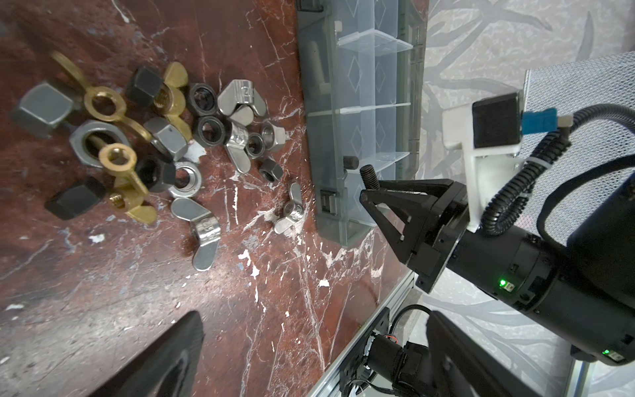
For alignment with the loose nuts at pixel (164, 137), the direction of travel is left.
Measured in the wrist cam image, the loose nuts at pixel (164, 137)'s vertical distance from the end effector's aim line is 5.8cm up.
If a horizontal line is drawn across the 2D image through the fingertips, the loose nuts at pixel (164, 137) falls above it.
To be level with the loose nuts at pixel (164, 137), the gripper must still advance 7.4cm.
